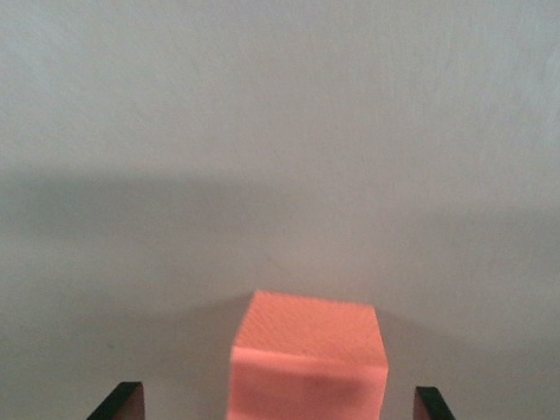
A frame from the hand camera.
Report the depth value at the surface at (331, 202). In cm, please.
21.5 centimeters
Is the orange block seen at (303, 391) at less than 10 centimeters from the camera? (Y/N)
N
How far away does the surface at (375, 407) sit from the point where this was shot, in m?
0.164 meters
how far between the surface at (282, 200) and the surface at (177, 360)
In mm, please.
101 millimeters
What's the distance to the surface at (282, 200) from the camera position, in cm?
21.7 centimeters
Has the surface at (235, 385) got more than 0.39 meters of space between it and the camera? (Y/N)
N
